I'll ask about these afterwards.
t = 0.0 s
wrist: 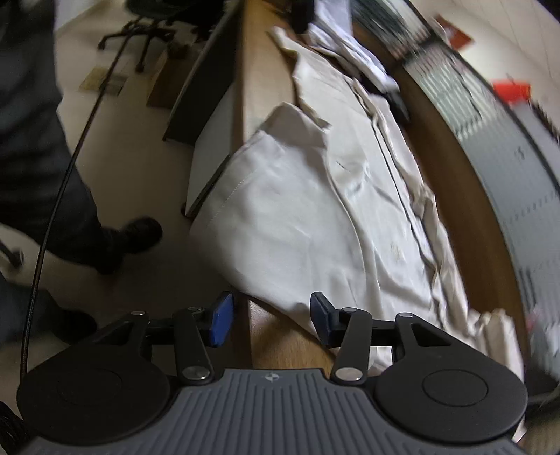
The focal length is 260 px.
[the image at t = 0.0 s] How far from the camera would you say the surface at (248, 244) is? approximately 7.1 inches
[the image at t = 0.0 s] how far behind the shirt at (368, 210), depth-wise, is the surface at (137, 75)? approximately 38.9 inches
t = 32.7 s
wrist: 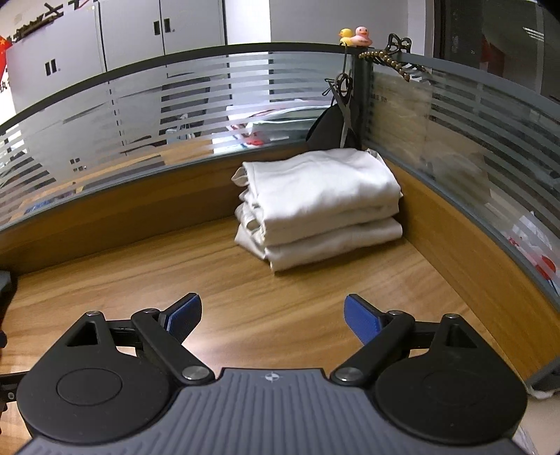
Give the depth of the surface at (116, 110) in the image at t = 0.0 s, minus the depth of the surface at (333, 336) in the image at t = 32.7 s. 28.7 inches
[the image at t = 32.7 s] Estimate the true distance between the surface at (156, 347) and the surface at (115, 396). approximately 1.0 inches
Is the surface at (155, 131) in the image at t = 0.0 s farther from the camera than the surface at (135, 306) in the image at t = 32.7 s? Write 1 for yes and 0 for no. 1
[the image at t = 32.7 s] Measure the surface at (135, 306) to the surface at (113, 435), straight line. approximately 18.7 inches
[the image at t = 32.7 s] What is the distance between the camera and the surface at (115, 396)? approximately 1.7 inches
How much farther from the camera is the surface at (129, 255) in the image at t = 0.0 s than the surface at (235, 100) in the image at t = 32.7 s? 17.8 inches
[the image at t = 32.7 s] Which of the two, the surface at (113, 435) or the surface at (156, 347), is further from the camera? the surface at (156, 347)
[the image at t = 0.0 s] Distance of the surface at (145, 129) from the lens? approximately 46.2 inches
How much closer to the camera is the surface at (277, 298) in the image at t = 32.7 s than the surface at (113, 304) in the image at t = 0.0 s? 13.8 inches
